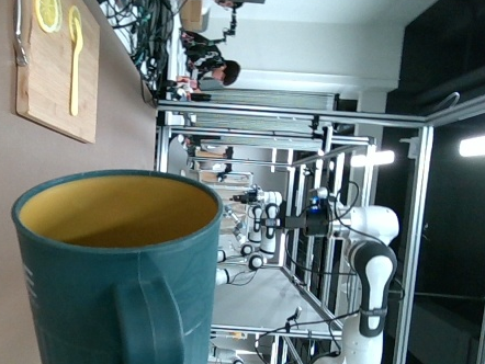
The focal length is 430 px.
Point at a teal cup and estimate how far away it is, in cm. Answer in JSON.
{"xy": [116, 302], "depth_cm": 12.9}
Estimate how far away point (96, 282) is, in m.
0.133
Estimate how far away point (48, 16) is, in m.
0.593
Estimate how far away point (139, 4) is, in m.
1.153
